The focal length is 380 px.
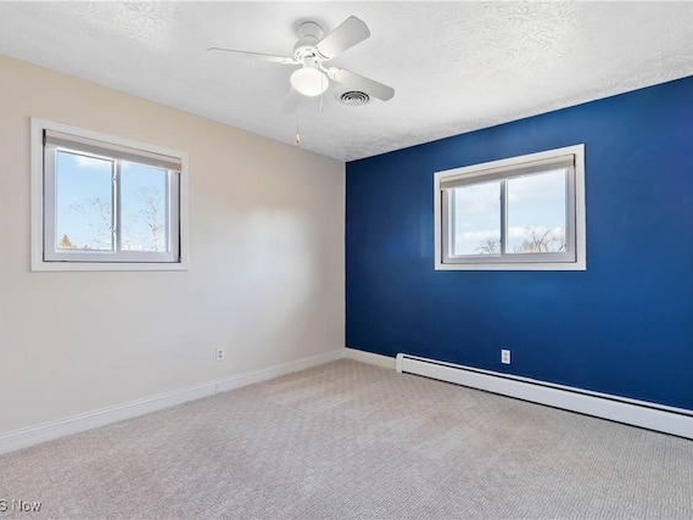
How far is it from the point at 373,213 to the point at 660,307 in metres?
2.79

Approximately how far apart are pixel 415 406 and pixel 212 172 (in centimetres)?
265

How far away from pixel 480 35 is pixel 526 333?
232 cm

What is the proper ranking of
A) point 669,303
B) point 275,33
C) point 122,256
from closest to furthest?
point 275,33 → point 669,303 → point 122,256

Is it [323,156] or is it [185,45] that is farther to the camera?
[323,156]

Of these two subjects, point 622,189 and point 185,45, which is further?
point 622,189

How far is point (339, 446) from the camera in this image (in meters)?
2.39

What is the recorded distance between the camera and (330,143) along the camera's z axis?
3.98 meters

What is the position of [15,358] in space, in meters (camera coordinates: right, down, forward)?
(-2.03, 0.61, 2.43)

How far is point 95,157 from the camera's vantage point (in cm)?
281

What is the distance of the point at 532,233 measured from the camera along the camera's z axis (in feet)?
10.7

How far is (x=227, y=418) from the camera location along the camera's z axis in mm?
2850

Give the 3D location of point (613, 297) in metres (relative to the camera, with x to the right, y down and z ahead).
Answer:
(1.98, 0.28, 2.74)

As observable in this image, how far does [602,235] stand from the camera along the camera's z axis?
280 centimetres

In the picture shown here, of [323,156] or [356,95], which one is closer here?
[356,95]

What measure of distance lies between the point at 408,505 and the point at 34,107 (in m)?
3.20

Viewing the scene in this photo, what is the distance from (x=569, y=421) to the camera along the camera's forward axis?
2680 mm

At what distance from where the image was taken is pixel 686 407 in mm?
2419

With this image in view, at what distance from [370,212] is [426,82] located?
198 centimetres

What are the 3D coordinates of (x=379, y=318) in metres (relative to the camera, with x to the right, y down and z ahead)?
(0.38, 0.67, 4.35)

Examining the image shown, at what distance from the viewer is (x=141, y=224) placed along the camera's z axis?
3091mm

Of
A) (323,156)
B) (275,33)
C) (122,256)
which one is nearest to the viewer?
(275,33)

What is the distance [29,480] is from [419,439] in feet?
7.14
